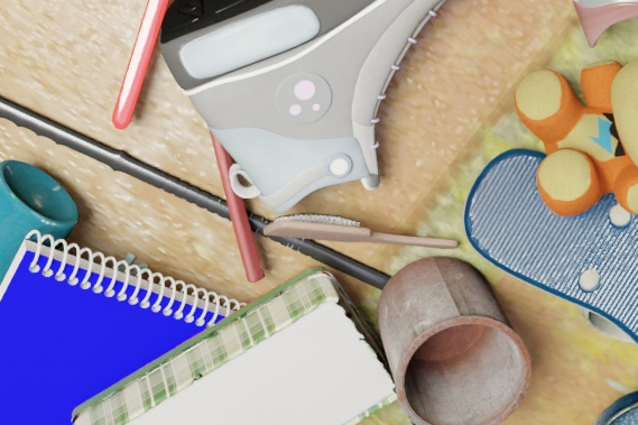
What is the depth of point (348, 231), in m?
0.69
